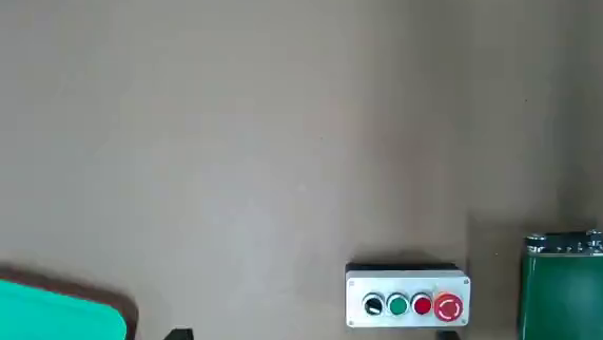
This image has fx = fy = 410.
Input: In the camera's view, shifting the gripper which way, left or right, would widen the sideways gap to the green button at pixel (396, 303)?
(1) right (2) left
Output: (2)
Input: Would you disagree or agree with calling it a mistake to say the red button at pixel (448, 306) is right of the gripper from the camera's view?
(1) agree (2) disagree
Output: (2)
